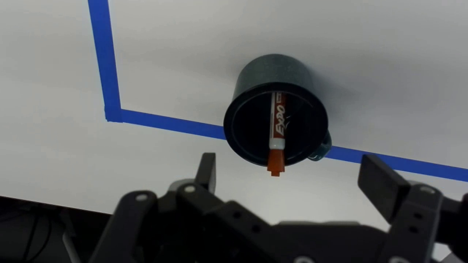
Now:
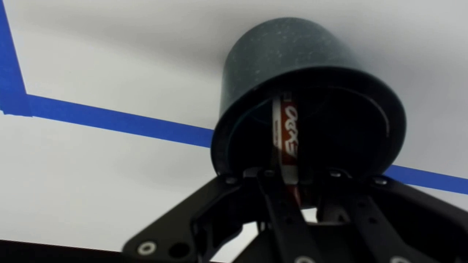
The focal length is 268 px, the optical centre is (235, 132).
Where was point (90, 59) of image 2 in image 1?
[158, 86]
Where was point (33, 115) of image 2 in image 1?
[123, 121]
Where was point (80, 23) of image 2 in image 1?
[154, 66]
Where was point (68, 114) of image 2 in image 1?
[143, 120]
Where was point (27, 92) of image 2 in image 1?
[121, 107]
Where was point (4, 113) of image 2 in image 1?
[107, 120]
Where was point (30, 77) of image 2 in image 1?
[124, 98]
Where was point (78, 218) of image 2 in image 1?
hidden
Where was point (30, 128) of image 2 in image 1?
[121, 129]
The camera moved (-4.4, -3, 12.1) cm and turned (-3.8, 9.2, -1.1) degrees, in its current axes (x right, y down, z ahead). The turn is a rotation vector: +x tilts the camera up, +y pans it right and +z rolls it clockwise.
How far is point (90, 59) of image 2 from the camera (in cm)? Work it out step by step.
In image 1: (158, 86)
Lens distortion: small
With the camera's turn undone = (158, 86) rotated by (3.8, -9.2, 1.1) degrees = (108, 62)
Parallax in x = 108 - 90 = 18 px
Pixels from centre = 108 - 235 = -127 px
Depth = (focal length * move right - pixels from centre * move ahead) / parallax = (268 * (-4.4) - (-127) * 12.1) / 18 = (-1179.2 - (-1536.7)) / 18 = 357.5 / 18 = 19.9 cm
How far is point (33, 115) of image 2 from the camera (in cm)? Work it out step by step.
In image 1: (123, 121)
Lens distortion: small
With the camera's turn undone = (123, 121) rotated by (3.8, -9.2, 1.1) degrees = (68, 99)
Parallax in x = 68 - 33 = 35 px
Pixels from centre = 68 - 235 = -167 px
Depth = (focal length * move right - pixels from centre * move ahead) / parallax = (268 * (-4.4) - (-167) * 12.1) / 35 = (-1179.2 - (-2020.7)) / 35 = 841.5 / 35 = 24.0 cm
